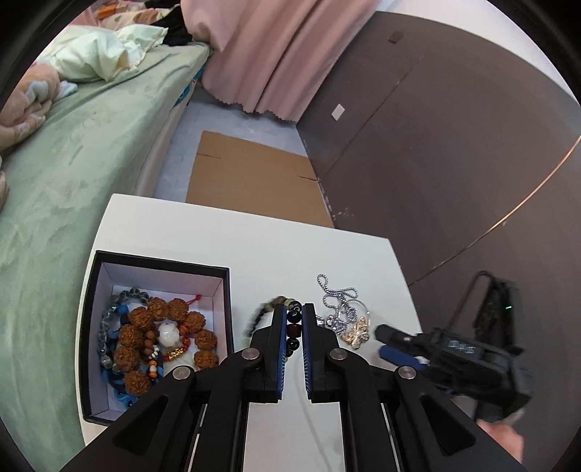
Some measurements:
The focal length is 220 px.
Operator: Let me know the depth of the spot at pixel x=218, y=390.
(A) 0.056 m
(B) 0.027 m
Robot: A
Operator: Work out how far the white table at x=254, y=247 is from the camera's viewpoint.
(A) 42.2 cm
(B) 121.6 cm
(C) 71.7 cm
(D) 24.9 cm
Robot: D
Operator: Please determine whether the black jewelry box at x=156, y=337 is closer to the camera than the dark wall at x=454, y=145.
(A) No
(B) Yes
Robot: B
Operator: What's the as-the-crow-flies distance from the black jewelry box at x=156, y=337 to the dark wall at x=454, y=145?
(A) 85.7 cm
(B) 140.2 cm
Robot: A
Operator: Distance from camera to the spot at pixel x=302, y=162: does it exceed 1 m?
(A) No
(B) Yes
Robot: B
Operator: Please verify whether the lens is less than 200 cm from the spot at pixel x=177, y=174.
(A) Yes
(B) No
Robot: A
